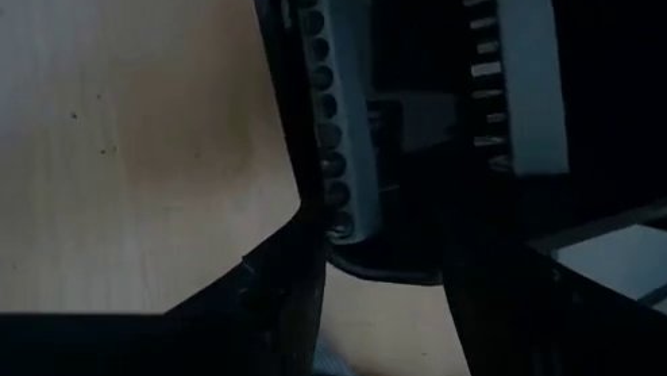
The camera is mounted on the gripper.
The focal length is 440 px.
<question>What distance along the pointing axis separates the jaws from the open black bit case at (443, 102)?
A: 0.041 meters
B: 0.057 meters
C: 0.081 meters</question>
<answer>A</answer>
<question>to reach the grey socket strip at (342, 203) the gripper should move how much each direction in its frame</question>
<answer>0.009 meters to the left; 0.003 meters up; 0.003 meters forward</answer>
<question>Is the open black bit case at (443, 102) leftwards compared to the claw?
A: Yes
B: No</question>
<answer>B</answer>
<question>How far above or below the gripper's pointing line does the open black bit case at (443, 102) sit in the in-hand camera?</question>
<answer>0.019 meters up</answer>
